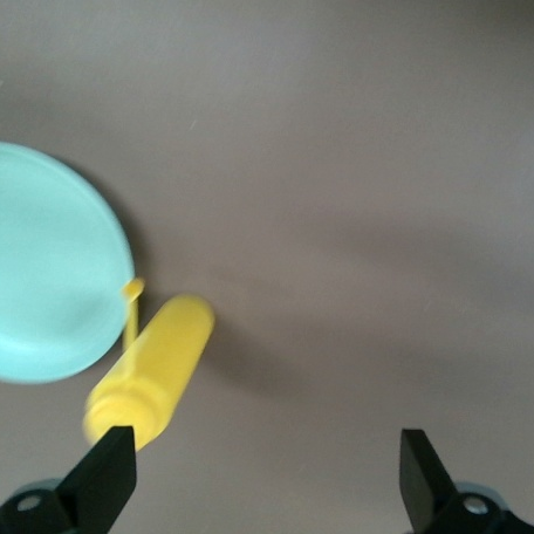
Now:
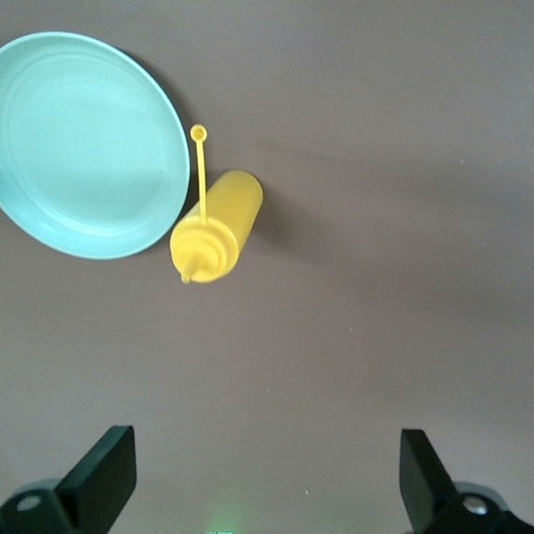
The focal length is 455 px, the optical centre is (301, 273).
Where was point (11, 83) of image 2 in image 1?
out of view
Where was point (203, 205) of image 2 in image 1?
[129, 360]
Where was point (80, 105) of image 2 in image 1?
[14, 215]
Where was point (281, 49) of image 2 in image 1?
[242, 174]
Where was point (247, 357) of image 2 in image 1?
[187, 494]
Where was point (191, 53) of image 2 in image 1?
[144, 170]
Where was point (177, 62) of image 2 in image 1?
[128, 178]
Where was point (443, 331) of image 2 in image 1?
hidden
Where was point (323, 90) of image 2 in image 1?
[286, 218]
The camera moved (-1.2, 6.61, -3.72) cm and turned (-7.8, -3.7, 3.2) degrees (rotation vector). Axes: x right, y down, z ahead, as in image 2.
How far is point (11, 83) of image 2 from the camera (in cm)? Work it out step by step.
Same point in image 1: out of view, so can't triangulate
Depth by eye: about 38.9 cm
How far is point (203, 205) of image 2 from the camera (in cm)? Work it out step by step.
Same point in image 1: (129, 360)
Lens distortion: small
Corrected for the turn = (129, 360) rotated by (7.8, 3.7, -3.2) degrees = (168, 304)
Shift in y = 304 - 205 = 99 px
Pixels from centre = 304 - 273 = 31 px
Depth = (focal length * move down - pixels from centre * move ahead) / shift = (455 * 6.61 - 31 * (-3.72)) / 99 = (3007.55 - (-115.32)) / 99 = 3122.87 / 99 = 31.5 cm
